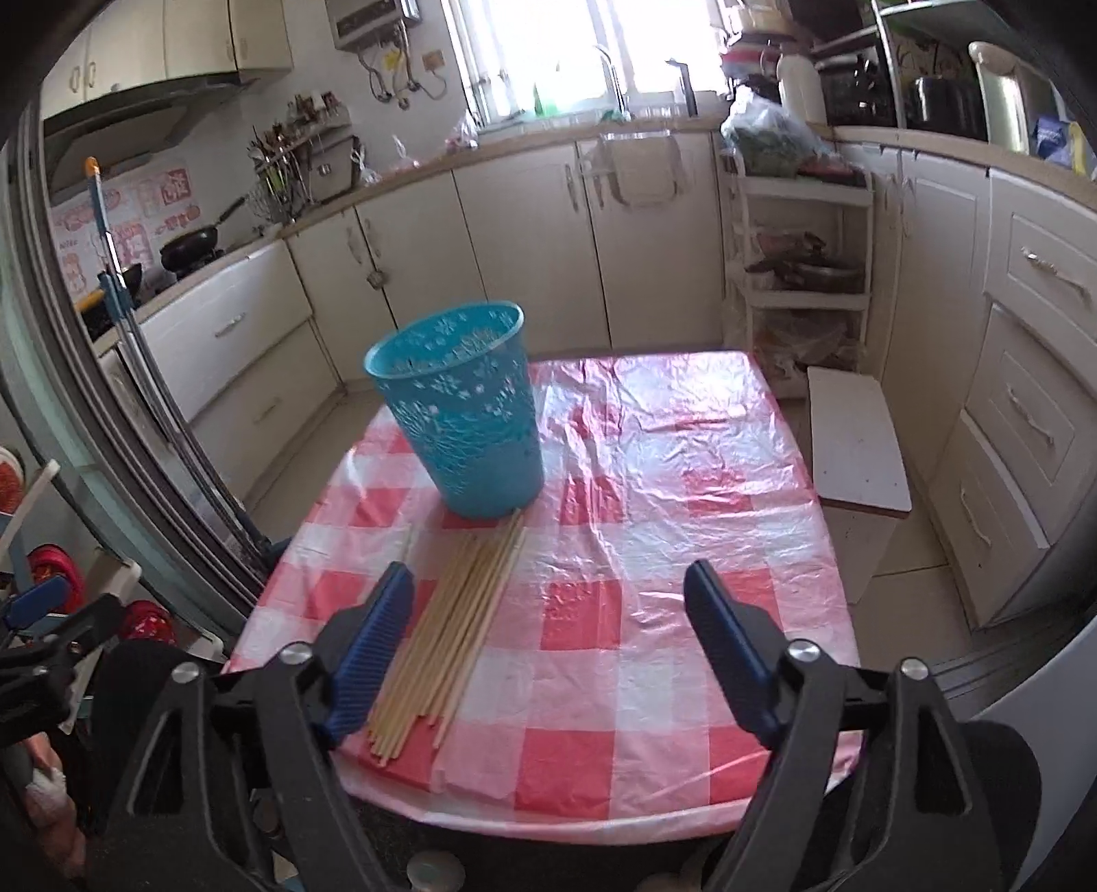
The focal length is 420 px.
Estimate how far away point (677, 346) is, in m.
1.25
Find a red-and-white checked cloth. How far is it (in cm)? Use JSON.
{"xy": [596, 726], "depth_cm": 21.5}
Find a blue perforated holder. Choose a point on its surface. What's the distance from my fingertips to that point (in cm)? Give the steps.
Where the fingertips would meet: pixel (551, 575), depth ≈ 12.9 cm
Blue perforated holder: pixel (451, 376), depth ≈ 27.3 cm
Forward = object depth − fingertip depth = 27.3 − 12.9 = 14.4 cm
Right of the fingertips ≈ -6.6 cm
Down from the fingertips ≈ -9.2 cm
Distance = √(forward² + right² + down²) = √(14.4² + (-6.6)² + (-9.2)²) = 18.3 cm
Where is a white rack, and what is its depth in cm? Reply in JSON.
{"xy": [740, 187], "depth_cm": 70.7}
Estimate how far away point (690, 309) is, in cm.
115.6
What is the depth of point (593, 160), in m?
0.89
